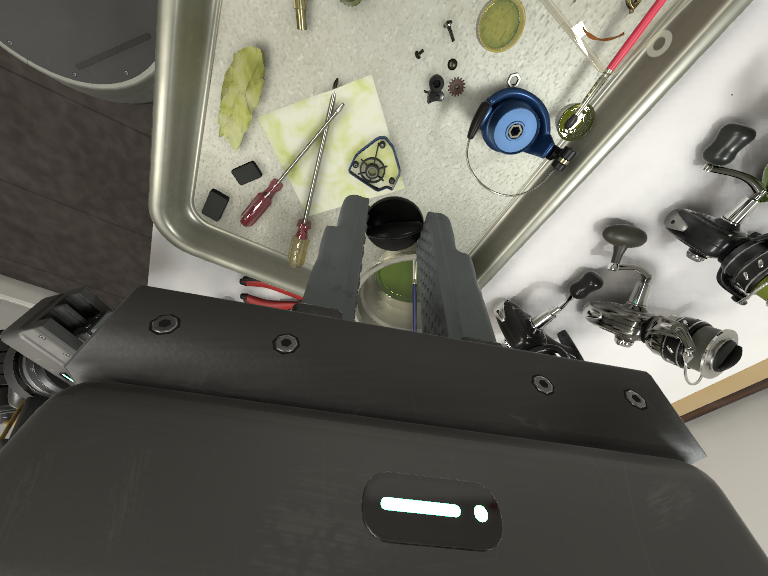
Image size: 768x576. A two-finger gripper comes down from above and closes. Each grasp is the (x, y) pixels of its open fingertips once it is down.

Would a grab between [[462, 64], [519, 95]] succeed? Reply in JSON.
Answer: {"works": false, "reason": "slips"}

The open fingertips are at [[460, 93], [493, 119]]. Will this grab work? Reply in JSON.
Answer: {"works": true}

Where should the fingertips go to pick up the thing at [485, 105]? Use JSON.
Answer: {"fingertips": [[453, 106], [487, 127]]}

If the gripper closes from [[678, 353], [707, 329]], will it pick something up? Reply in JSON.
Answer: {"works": false, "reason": "too_narrow"}

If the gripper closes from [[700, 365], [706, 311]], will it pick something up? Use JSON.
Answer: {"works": true}

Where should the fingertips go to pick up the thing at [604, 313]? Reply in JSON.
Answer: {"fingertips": [[669, 368], [687, 313]]}

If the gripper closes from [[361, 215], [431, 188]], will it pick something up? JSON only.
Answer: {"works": false, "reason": "misses"}

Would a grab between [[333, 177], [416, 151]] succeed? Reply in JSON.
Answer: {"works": true}

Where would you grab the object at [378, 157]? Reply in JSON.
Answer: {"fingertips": [[361, 117], [392, 204]]}

